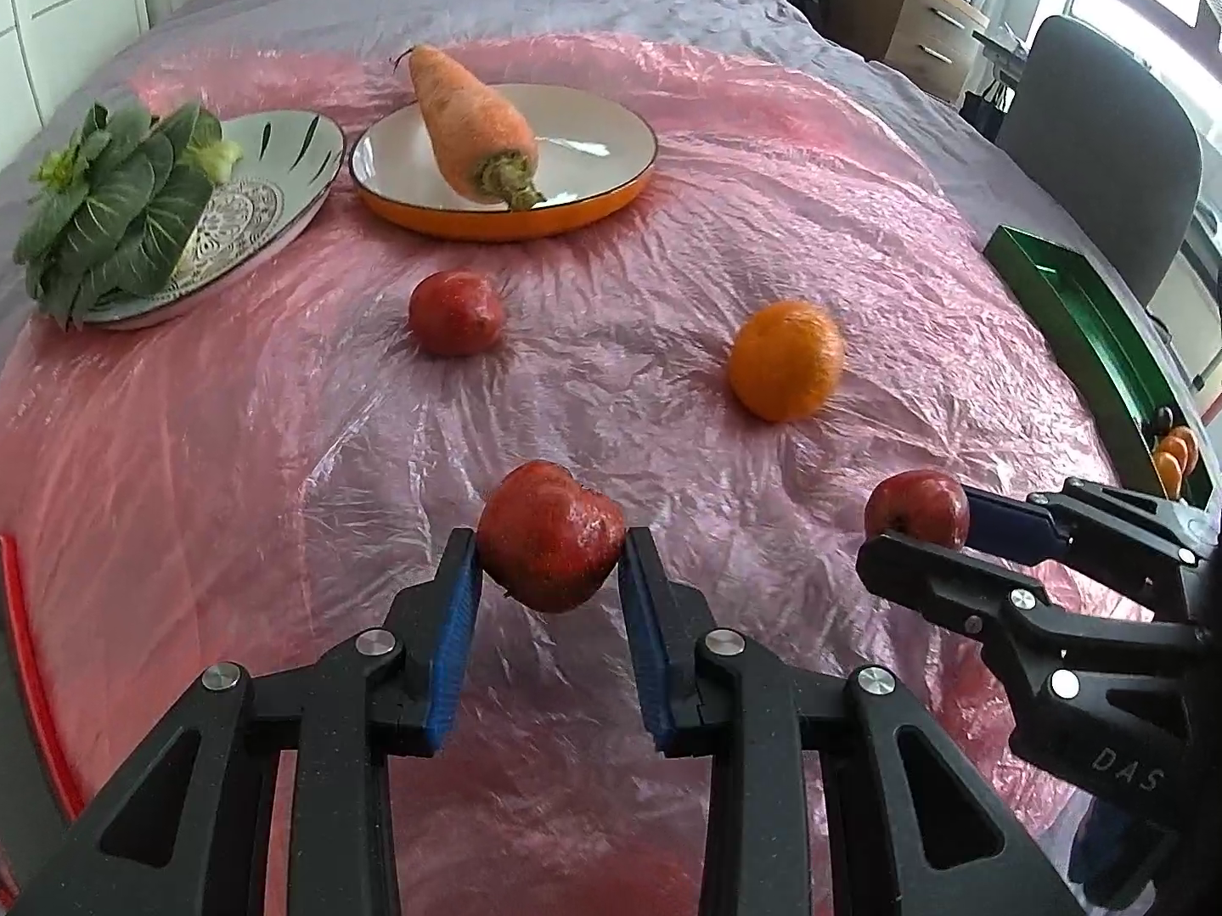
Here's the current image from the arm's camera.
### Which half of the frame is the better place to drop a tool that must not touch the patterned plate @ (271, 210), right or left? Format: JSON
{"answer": "right"}

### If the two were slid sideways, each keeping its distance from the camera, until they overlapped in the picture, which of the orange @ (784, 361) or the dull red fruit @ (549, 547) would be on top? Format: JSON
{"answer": "the dull red fruit"}

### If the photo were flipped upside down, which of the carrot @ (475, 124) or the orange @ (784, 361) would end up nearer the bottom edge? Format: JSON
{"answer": "the carrot"}

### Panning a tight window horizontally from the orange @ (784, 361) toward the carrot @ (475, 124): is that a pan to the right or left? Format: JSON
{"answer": "left"}

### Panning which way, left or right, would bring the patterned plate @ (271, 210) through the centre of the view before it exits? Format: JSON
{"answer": "left"}

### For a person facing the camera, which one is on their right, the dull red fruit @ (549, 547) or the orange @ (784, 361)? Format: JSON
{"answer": "the dull red fruit"}

